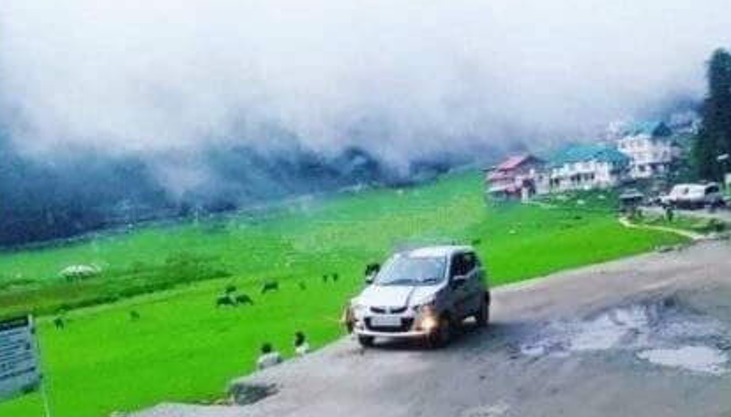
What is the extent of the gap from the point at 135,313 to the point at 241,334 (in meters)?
14.6

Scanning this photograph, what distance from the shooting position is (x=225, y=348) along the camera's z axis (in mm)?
23792

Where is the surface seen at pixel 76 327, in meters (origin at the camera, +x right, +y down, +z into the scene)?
(-12.71, 5.24, 38.08)

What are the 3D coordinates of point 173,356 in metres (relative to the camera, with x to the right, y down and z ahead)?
(-5.30, 4.07, 23.99)

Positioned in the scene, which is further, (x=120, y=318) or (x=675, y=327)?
(x=120, y=318)

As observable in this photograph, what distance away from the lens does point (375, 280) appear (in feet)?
62.7

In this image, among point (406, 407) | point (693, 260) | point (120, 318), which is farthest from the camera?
point (120, 318)

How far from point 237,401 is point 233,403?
3.6 inches

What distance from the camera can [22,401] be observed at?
19.8m

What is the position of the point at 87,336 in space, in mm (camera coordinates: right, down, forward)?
(-10882, 5003, 33853)

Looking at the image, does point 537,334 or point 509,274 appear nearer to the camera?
point 537,334

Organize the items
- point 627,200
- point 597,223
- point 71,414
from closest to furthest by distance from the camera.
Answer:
point 71,414 → point 597,223 → point 627,200

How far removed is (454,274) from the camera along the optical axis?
726 inches

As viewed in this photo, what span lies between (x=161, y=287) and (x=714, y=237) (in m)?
35.1

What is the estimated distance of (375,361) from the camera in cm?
1641

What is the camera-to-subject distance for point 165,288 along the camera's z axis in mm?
56709

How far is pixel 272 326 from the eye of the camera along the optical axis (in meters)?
27.8

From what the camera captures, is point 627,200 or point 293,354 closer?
point 293,354

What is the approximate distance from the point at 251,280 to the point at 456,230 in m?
27.0

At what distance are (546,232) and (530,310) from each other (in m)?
42.7

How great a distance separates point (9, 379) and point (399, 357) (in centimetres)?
709

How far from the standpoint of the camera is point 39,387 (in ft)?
43.0

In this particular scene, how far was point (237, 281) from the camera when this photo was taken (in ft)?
176
